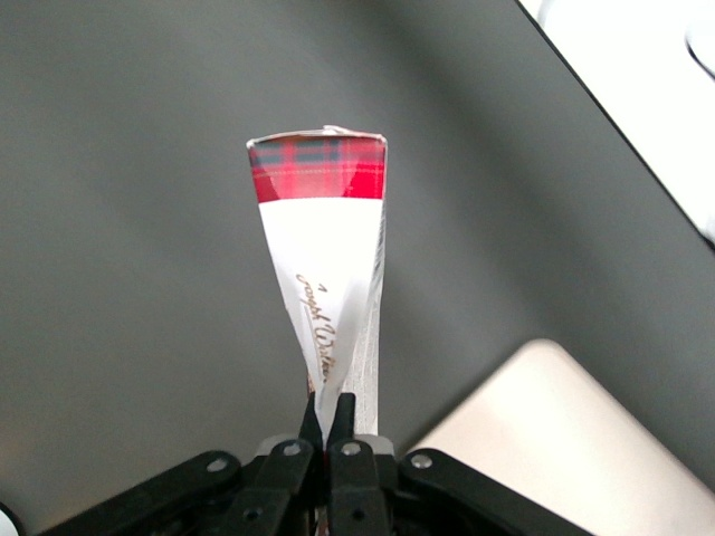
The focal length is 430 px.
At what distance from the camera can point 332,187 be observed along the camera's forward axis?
14.1cm

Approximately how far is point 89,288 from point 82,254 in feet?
0.147

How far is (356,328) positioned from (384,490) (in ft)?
0.163

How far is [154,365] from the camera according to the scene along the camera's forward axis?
1.850 ft

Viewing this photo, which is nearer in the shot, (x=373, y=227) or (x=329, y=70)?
(x=373, y=227)

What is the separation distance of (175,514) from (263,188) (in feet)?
0.312

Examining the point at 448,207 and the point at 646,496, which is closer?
the point at 448,207

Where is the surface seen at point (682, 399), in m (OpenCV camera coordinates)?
(0.407, 0.159, 0.546)

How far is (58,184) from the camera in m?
0.528

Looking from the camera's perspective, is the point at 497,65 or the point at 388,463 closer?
the point at 388,463

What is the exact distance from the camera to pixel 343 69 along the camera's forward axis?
494mm

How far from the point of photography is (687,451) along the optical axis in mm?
557

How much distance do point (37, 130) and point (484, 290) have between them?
57.4 cm

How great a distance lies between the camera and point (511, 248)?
1.713 feet

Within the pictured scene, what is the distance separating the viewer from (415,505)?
0.106 meters

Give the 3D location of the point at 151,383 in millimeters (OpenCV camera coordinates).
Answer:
(-276, 145, 568)

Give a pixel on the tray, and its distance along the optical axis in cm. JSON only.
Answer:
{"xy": [581, 436], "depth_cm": 55.8}

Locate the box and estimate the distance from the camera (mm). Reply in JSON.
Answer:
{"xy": [324, 268], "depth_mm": 138}

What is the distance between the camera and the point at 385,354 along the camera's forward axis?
54.8 cm
